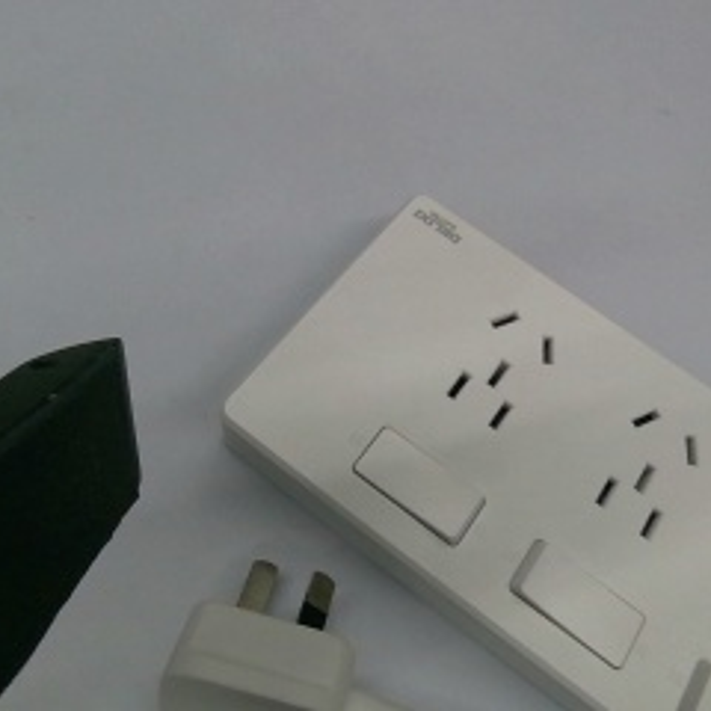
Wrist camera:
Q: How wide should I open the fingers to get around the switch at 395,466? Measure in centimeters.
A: about 1.2 cm
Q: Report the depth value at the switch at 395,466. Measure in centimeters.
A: about 14.9 cm
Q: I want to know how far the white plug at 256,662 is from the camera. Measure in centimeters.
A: about 12.1 cm
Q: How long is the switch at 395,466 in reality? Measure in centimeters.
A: about 2.8 cm
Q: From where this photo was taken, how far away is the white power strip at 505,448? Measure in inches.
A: about 6.1 in
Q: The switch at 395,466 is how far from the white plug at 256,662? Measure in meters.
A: about 0.050 m
